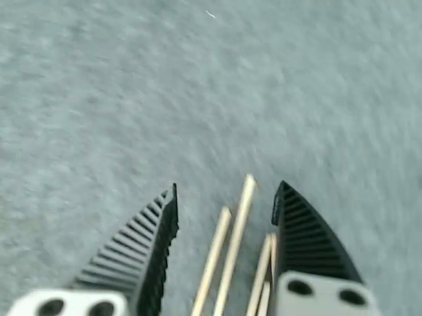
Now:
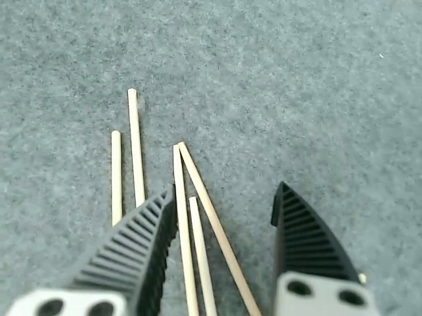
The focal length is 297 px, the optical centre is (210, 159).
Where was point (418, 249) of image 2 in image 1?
out of view
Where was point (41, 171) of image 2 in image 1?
hidden
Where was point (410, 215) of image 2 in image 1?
out of view
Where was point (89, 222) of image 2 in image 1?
[187, 273]
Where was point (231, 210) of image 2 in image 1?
hidden
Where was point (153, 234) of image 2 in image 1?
on the gripper
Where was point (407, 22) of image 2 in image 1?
out of view
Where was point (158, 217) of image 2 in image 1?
on the gripper
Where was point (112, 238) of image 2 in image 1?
on the gripper
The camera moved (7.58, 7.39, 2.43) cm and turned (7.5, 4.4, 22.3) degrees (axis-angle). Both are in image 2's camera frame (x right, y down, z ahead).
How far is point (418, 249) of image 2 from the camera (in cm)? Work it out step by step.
Match in image 1: out of view, so can't triangulate
Depth by eye ~ 19.7 cm
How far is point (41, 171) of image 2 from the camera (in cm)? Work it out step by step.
Match in image 1: hidden, so can't triangulate
Depth by eye ~ 17.9 cm
